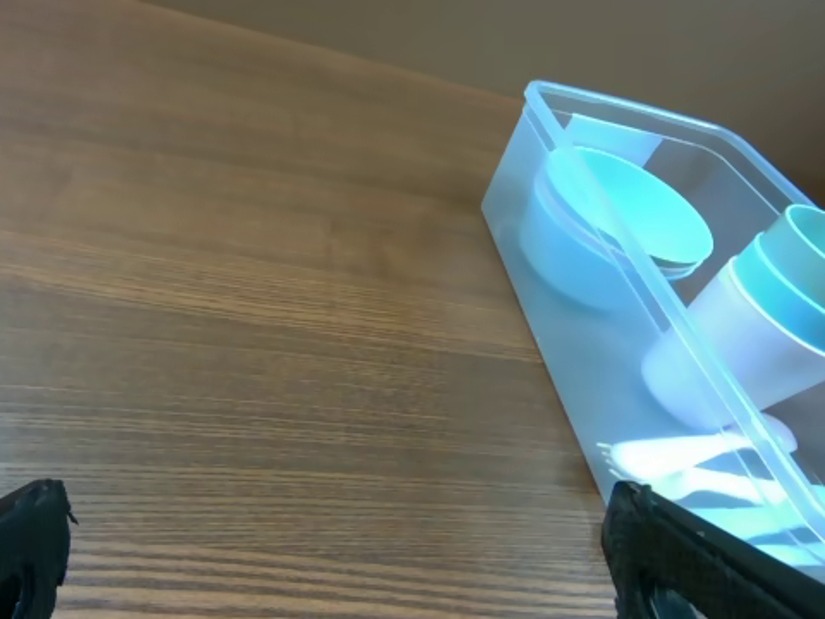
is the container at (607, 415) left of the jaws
No
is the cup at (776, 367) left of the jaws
No
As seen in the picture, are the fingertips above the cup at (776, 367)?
No
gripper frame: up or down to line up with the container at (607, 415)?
Down
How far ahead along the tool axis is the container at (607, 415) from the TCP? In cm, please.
15.5 centimetres
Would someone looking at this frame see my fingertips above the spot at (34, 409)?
No
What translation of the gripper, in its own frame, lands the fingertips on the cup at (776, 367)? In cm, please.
Right: 22.3 centimetres, down: 7.8 centimetres and forward: 17.1 centimetres
